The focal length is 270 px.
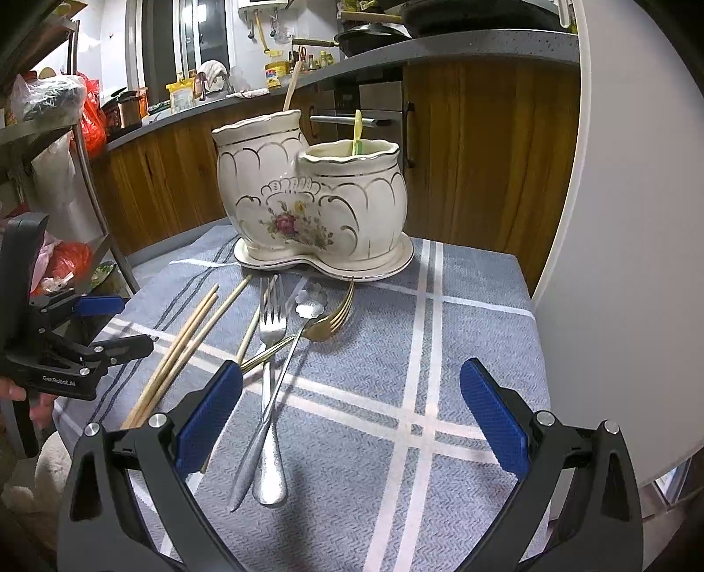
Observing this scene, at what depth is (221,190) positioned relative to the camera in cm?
21.1

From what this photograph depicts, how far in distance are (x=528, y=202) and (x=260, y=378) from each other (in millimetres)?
406

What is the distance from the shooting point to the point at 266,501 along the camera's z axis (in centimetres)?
10.8

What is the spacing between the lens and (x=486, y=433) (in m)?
0.079

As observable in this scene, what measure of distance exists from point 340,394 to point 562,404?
249 mm

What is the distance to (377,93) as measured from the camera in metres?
0.543

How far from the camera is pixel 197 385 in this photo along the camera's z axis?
17.1 cm

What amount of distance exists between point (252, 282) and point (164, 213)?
1.444 m

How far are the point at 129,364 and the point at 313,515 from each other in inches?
8.13

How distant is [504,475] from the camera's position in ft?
0.352

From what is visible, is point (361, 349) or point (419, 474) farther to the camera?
point (361, 349)

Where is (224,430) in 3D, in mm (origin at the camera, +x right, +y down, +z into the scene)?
(-81, 92, 144)

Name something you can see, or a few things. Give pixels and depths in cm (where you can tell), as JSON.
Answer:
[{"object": "gold fork", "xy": [330, 321], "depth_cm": 19.3}, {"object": "cream ceramic double-pot holder", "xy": [308, 198], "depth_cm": 19.5}, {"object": "yellow-green utensil", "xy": [357, 132], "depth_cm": 21.8}, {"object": "silver spoon", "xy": [311, 302]}, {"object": "white rounded panel", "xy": [616, 220]}]

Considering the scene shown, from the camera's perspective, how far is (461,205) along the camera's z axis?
46.2 centimetres

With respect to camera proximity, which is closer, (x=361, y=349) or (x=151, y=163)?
(x=361, y=349)

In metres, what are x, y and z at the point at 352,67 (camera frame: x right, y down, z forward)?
(0.009, -0.578, 0.532)

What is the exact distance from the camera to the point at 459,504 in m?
0.101

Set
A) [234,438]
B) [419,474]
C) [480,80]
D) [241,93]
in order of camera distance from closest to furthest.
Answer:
[419,474]
[234,438]
[480,80]
[241,93]
